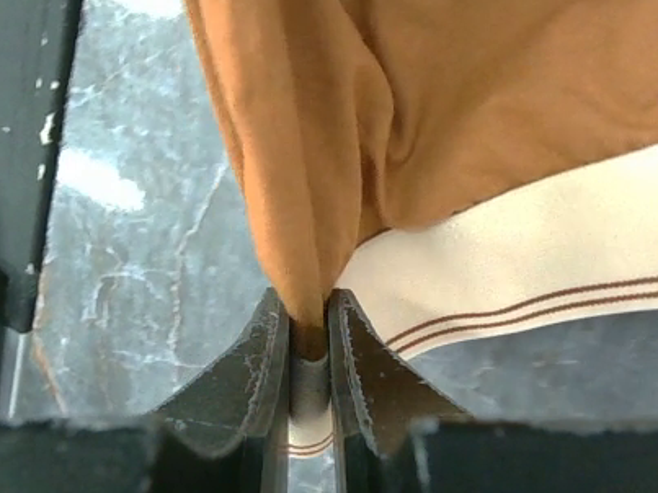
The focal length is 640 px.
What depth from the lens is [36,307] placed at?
0.913ft

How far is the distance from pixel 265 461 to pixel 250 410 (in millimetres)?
16

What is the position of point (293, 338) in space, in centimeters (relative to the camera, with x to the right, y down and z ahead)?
(-0.7, 1.8, 12.5)

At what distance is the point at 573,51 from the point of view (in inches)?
4.91

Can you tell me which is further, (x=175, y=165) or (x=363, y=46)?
(x=175, y=165)

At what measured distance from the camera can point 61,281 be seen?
265 mm

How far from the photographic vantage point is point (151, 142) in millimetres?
225

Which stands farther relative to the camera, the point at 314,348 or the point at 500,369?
the point at 500,369

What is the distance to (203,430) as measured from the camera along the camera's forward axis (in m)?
0.075

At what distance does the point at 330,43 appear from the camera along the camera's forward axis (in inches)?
5.55

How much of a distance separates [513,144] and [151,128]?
13.7 cm

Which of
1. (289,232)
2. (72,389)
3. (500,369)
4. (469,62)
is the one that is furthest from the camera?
(72,389)

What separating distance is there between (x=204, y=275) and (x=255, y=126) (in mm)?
138

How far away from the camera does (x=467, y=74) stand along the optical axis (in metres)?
0.139

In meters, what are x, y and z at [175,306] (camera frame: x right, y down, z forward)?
(-0.058, 0.022, 0.241)

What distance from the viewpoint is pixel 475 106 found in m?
0.136

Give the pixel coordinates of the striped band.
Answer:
(617, 239)

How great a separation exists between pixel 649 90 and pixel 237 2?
79mm
